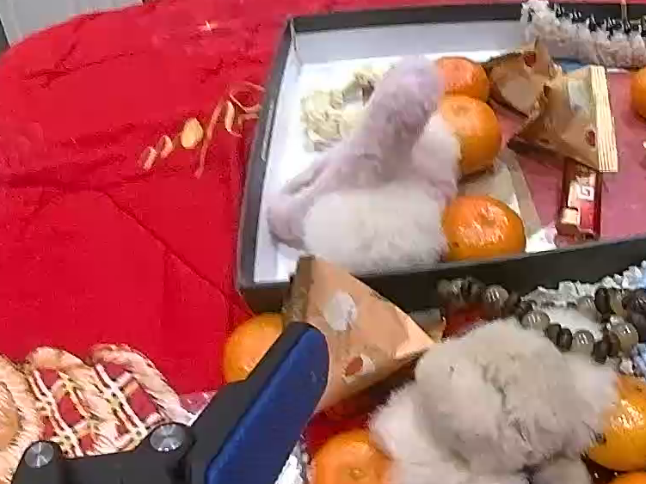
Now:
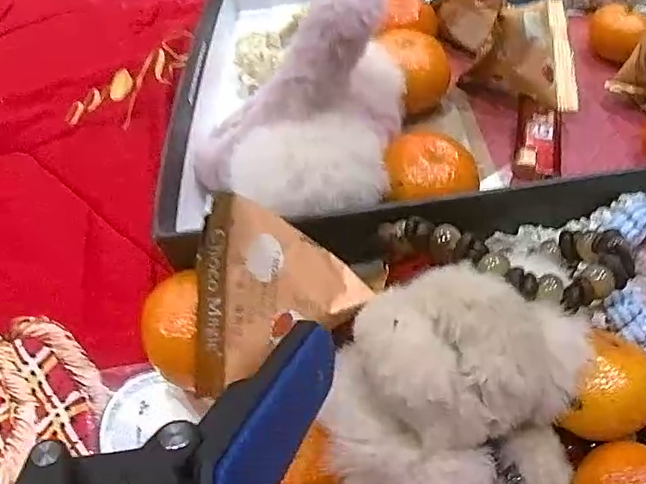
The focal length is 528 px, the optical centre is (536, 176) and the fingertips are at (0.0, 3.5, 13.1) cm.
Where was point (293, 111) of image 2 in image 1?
[363, 182]
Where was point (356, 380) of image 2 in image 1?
[418, 415]
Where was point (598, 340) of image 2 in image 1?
[623, 386]
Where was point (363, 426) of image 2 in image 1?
[422, 453]
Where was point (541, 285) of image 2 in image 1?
[575, 340]
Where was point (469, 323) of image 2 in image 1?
[512, 371]
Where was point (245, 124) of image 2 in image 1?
[318, 187]
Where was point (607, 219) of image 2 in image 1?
[638, 277]
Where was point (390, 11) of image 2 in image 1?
[445, 79]
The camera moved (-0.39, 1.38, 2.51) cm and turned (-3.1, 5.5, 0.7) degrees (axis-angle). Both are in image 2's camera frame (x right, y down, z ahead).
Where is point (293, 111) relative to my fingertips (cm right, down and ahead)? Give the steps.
In image 1: (363, 182)
Lens distortion: too large to triangulate
Depth by eye ≈ 15.2 cm
Right of the camera ≈ -7.6 cm
Down from the camera ≈ -2.0 cm
From the fingertips = (right, down, depth) - fingertips = (-7.6, -2.0, 15.2) - (0.0, 3.5, 13.1) = (-7.6, -5.5, 2.1) cm
If I closed now, would that point be between the fingertips? no
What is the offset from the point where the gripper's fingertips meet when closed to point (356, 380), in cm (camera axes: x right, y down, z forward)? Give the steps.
In image 1: (418, 415)
Lens distortion: too large to triangulate
Depth by eye ≈ 11.3 cm
Right of the camera ≈ -4.2 cm
Down from the camera ≈ 4.8 cm
From the fingertips = (right, down, depth) - fingertips = (-4.2, 4.8, 11.3) - (0.0, 3.5, 13.1) = (-4.2, 1.3, -1.8) cm
If I closed now, would that point be between the fingertips? maybe
